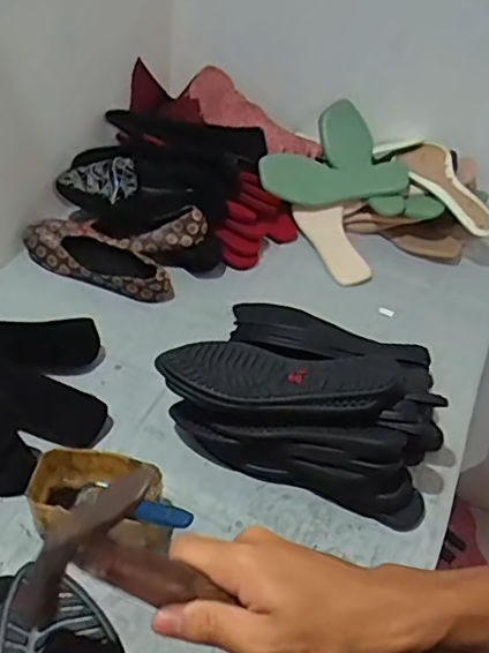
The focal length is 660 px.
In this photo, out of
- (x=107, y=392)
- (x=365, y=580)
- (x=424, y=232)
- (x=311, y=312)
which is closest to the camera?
(x=365, y=580)

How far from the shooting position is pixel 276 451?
0.695 metres

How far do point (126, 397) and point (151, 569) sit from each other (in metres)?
0.482

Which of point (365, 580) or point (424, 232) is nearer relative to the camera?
point (365, 580)

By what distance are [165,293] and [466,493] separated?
0.937 m

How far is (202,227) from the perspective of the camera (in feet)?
3.137

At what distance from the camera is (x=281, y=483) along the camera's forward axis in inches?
28.60

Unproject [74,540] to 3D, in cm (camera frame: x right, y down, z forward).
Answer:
(-8.2, 10.3, 31.2)

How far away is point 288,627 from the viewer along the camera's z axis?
323 mm

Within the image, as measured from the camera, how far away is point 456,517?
4.842ft

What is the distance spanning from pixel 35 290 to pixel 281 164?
42.3 cm

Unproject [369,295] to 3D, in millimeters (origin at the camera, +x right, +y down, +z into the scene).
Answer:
(189, -46, 997)

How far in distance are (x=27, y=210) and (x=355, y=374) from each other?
1.835 ft

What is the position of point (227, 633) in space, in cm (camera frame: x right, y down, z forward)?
(-0.8, 15.6, 32.5)

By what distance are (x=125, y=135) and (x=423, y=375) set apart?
629mm

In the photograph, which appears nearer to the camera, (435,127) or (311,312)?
(311,312)

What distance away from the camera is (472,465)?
1428 mm

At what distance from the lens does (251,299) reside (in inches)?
38.19

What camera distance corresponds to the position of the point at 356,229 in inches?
42.71

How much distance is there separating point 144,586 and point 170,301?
2.048 ft

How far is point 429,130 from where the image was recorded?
1075 millimetres

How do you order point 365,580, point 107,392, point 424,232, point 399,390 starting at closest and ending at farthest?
point 365,580
point 399,390
point 107,392
point 424,232
